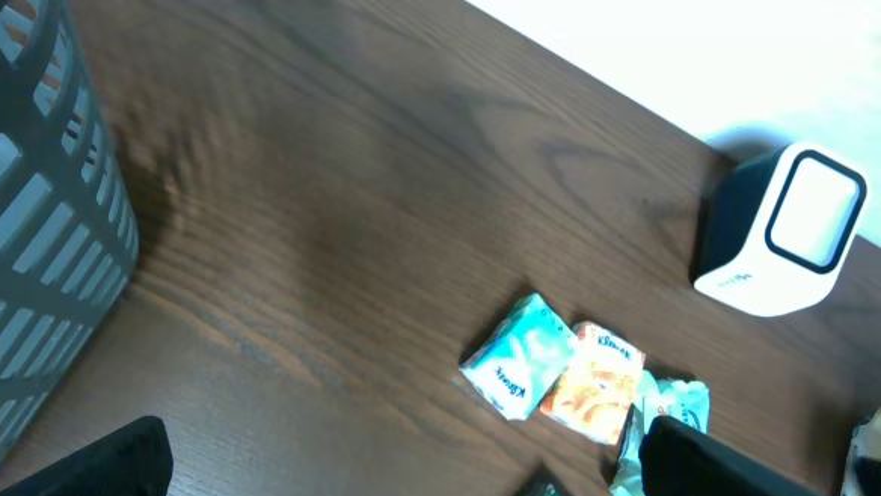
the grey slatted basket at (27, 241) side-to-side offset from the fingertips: 128 millimetres left.
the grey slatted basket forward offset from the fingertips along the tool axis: 83 millimetres.
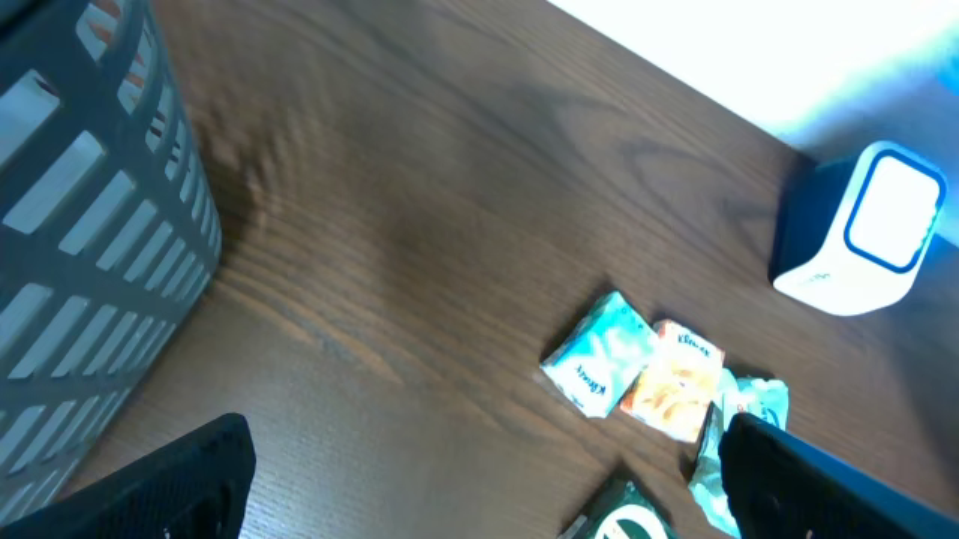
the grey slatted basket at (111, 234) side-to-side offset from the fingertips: 125 millimetres left.
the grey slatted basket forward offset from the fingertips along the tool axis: 81 millimetres.
